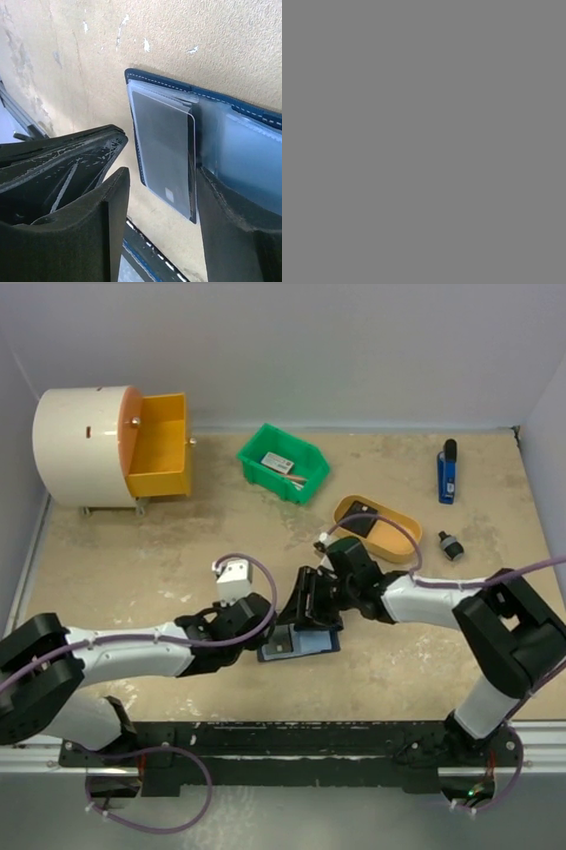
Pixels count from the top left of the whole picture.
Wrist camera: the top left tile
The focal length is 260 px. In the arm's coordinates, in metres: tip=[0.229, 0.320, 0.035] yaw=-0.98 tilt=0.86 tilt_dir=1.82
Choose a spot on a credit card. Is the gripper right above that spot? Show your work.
Credit card: at (160, 130)
Going straight down, the gripper lands at: (179, 160)
Error right in the image: about -0.015 m
Error up in the image: about 0.015 m
Image right, in the arm's axes = (cos(yaw), sin(yaw)) = (cos(-0.98), sin(-0.98)) = (0.557, -0.830)
Image up, in the arm's axes = (-sin(yaw), cos(yaw)) = (0.830, 0.557)
Move = error right * image right + error up * image up = -0.015 * (0.557, -0.830) + 0.015 * (0.830, 0.557) = (0.004, 0.021) m
Goal = tip + move = (0.229, 0.320) + (0.004, 0.021) = (0.233, 0.341) m
Distance to move = sqrt(0.004^2 + 0.021^2) = 0.021 m
Lined up (within 0.02 m)? 0.021 >= 0.02, so no
